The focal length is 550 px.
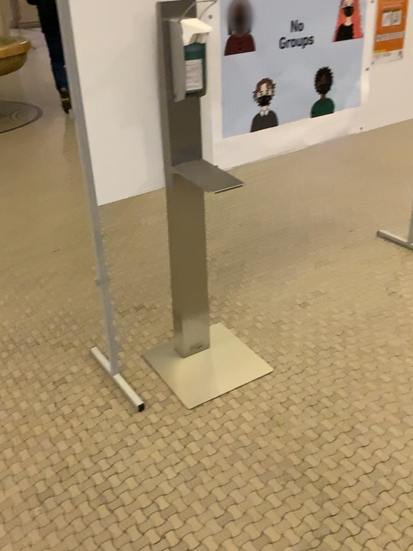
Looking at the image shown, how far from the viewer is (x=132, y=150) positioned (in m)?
1.85

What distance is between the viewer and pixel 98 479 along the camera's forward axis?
70.4 inches

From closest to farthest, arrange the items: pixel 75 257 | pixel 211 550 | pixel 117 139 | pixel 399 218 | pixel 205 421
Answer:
pixel 211 550 → pixel 117 139 → pixel 205 421 → pixel 75 257 → pixel 399 218

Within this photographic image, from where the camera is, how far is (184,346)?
2308mm

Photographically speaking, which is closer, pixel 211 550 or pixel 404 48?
pixel 211 550

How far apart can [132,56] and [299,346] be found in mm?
1344

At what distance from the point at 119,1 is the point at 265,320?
1475 millimetres

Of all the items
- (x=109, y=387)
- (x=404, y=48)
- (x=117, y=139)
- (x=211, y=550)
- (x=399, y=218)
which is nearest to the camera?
(x=211, y=550)

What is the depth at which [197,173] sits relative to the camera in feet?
6.47

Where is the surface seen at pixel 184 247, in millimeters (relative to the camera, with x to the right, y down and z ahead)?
(-82, -109, 2098)

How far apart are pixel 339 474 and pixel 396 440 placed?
0.26 meters

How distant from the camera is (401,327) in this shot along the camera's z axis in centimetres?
245

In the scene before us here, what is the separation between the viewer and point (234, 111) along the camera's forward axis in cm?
205

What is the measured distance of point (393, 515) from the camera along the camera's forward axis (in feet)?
5.40

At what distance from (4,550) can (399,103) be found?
2392 mm

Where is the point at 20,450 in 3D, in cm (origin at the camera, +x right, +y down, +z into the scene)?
(-63, 59, 190)

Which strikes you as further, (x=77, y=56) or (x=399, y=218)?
(x=399, y=218)

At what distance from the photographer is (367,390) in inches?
83.1

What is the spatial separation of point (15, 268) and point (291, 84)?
1813 millimetres

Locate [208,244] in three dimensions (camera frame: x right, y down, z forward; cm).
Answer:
(1, -18, 325)

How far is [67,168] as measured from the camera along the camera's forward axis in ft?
15.0

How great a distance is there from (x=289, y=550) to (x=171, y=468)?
441 mm
